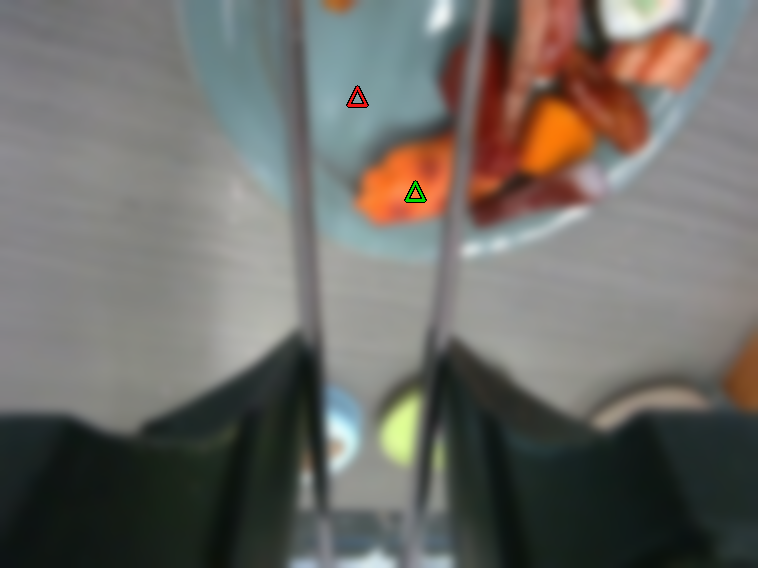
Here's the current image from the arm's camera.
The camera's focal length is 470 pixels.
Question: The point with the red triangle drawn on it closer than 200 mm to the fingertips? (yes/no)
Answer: Yes

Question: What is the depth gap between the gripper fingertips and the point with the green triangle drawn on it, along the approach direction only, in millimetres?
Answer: 81

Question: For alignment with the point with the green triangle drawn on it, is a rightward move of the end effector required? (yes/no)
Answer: Yes

